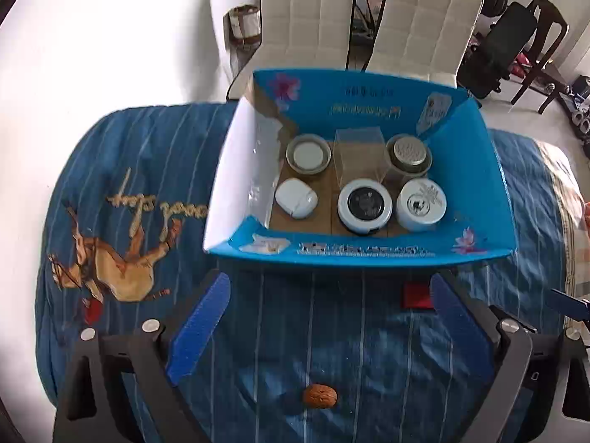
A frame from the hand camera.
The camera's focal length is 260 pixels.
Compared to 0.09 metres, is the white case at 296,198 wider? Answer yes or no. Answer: no
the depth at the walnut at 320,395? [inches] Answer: 9.4 inches
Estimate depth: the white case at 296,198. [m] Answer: 0.334 metres
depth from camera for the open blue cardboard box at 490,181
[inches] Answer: 11.2 inches
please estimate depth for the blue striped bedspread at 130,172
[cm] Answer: 35.3 centimetres
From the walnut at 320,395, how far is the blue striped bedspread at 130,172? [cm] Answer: 45.6 centimetres
